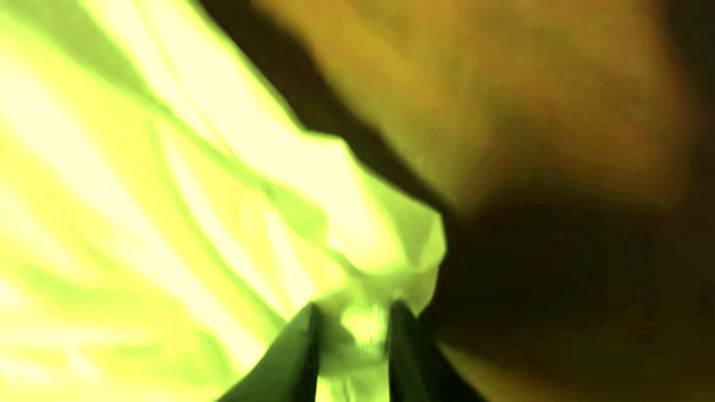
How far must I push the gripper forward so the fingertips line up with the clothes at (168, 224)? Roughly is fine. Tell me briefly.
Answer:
Approx. 3 centimeters.
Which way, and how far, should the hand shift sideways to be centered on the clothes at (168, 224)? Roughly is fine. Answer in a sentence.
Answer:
That's 6 centimeters to the left.
